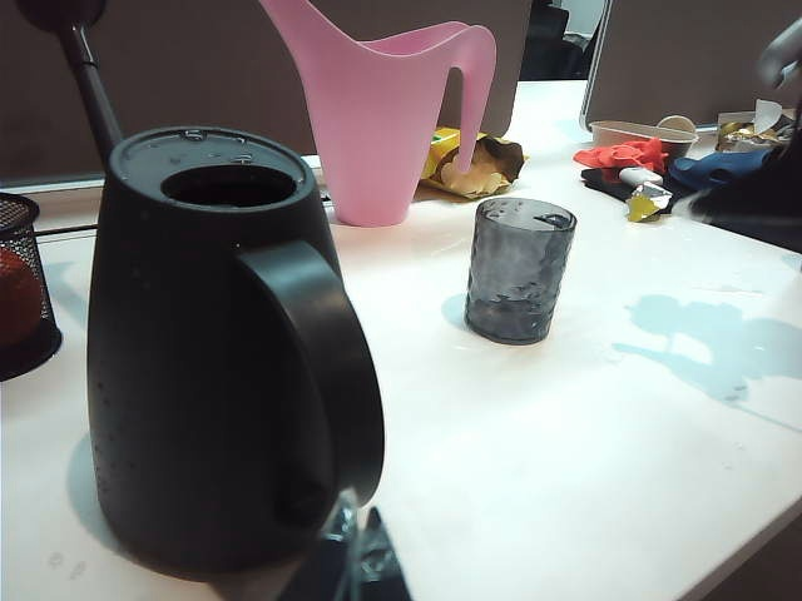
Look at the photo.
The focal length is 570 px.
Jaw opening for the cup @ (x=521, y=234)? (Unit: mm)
70 mm
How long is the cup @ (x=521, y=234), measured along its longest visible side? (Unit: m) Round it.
0.12 m
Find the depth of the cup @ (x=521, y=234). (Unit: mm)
411 mm
